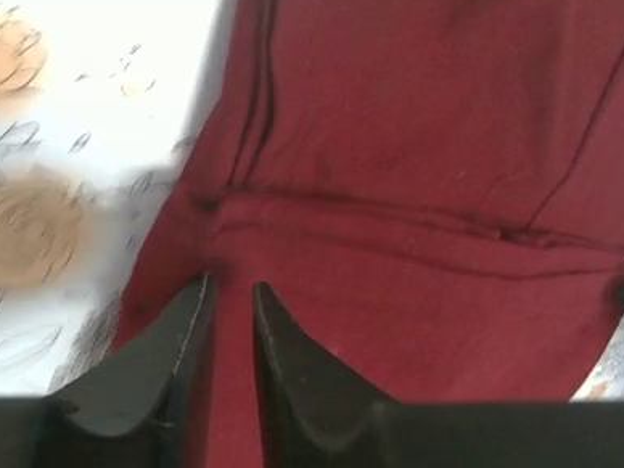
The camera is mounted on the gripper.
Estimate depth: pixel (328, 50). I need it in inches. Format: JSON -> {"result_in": 6.1}
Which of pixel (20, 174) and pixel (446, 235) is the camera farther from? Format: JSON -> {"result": "pixel (446, 235)"}
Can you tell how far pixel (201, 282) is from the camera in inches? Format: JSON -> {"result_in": 5.5}
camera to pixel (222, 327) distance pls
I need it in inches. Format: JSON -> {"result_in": 6.8}
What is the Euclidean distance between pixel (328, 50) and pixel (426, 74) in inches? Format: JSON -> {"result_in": 1.4}
